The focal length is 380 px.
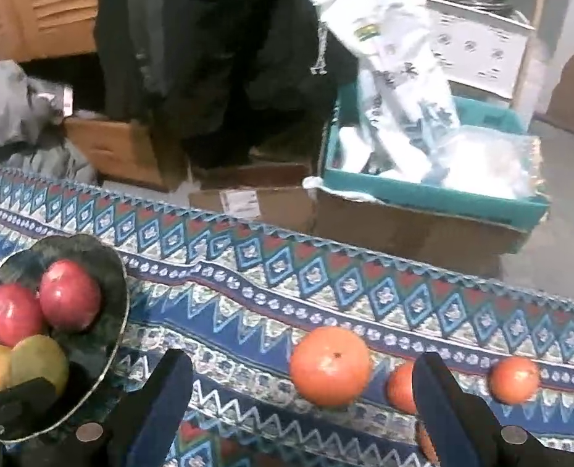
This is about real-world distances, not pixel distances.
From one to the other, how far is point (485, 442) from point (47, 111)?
107.4 centimetres

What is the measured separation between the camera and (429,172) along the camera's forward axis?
1.810 ft

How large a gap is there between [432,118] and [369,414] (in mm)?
458

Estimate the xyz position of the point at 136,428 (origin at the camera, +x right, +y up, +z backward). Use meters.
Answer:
(-0.034, -0.043, -0.072)

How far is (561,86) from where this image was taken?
3.967ft

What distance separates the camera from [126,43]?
600mm

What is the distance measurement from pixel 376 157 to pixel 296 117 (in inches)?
7.28

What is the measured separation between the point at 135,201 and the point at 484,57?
25.96 inches

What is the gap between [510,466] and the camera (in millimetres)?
58

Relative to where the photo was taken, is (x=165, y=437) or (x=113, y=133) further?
(x=113, y=133)

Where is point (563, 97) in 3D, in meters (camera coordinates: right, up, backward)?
(1.166, 0.610, -1.235)

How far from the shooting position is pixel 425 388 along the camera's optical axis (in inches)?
3.80

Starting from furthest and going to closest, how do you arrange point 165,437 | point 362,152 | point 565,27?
point 565,27 > point 362,152 > point 165,437

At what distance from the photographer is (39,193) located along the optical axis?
0.482 m

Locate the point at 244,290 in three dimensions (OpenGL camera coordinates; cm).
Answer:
(-4.1, -5.4, -36.1)

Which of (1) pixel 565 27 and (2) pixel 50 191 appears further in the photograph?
(1) pixel 565 27

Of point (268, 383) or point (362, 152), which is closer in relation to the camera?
point (268, 383)

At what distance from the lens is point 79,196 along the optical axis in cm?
46.8

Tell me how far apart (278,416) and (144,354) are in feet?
0.427

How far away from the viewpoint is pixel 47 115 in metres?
0.823

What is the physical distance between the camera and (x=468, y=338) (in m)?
0.331

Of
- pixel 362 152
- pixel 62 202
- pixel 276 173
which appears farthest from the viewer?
pixel 276 173

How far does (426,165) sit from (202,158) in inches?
20.62
